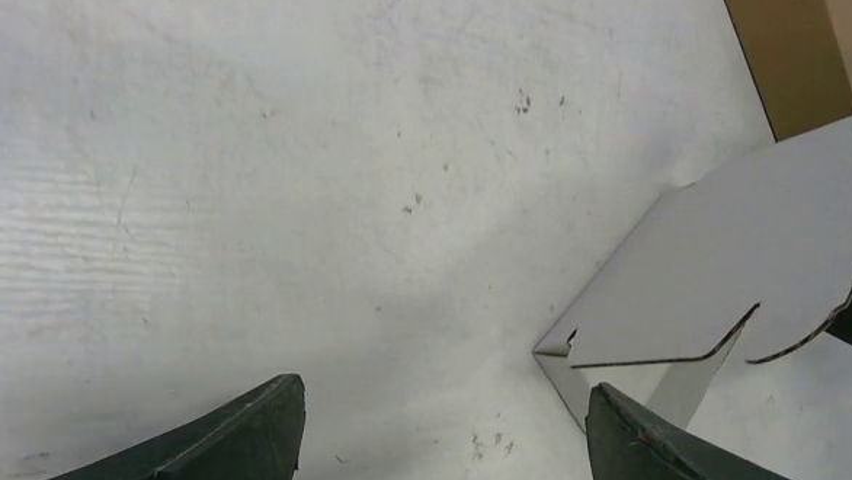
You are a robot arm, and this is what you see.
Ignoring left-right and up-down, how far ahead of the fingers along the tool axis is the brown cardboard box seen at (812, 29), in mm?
276
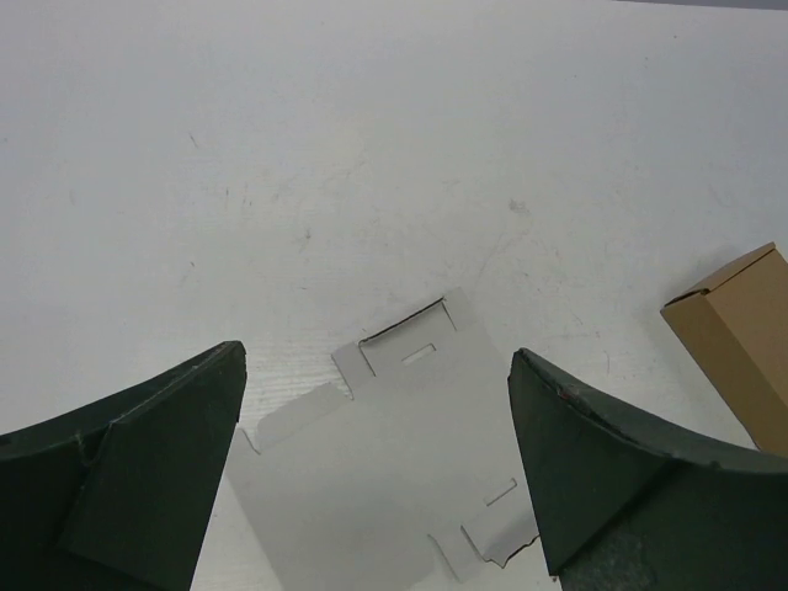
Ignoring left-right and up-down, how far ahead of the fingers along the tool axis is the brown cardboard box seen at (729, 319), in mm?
157
